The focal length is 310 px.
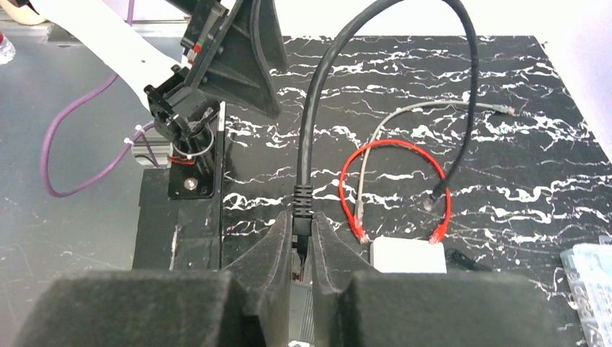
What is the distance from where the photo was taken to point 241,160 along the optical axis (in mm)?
522

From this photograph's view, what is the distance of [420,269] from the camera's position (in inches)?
17.20

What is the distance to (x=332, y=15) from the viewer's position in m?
0.67

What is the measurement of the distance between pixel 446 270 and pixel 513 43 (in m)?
0.57

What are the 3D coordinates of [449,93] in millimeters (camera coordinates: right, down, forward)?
(287, -166, 623)

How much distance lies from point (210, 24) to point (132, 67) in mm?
208

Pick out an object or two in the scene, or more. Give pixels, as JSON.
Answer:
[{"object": "thin black cable", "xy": [302, 199]}]

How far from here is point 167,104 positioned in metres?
0.39

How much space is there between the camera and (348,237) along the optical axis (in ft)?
1.56

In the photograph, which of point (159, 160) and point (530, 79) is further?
point (530, 79)

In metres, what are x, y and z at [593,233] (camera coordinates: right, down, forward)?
(0.469, 0.093, 0.505)

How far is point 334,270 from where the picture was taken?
0.08m

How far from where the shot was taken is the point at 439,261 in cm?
44.4

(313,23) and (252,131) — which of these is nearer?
(252,131)

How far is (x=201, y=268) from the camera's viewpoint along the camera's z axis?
440 mm

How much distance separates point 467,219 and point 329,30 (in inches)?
18.73

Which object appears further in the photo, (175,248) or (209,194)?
(209,194)

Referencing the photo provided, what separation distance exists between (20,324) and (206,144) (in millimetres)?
331
